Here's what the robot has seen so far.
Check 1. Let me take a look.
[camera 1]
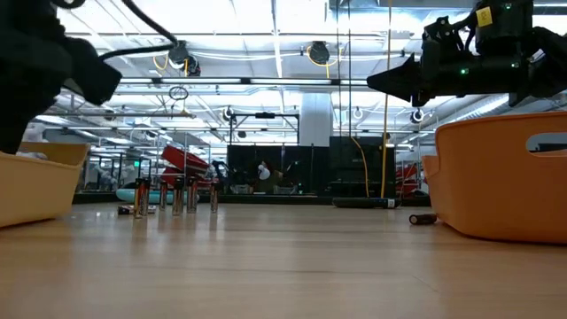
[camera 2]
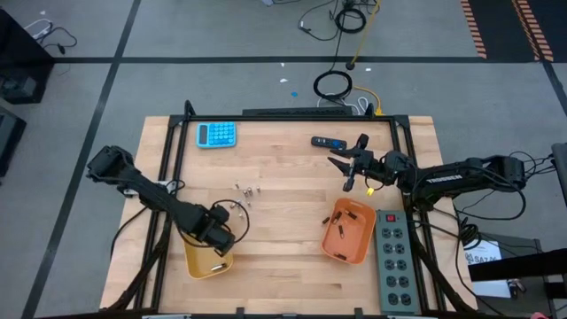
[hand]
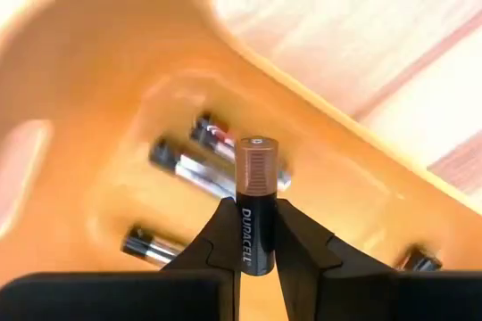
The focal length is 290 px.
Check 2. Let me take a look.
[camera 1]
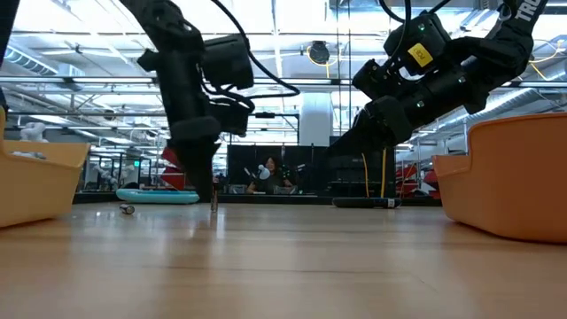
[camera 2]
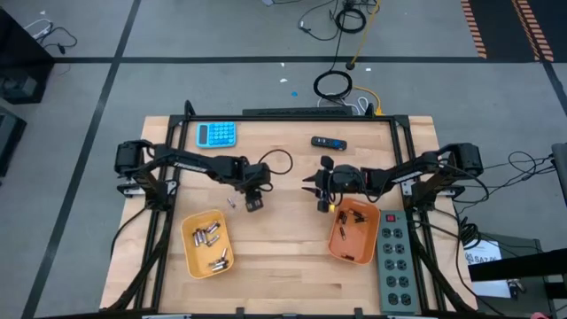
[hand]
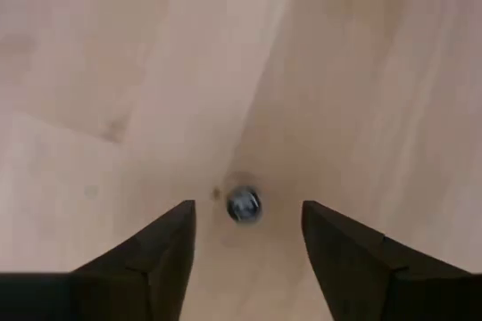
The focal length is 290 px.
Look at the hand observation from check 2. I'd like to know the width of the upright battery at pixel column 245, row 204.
1.4 centimeters.
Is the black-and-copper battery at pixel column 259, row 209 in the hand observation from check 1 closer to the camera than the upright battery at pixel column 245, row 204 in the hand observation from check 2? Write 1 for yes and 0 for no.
1
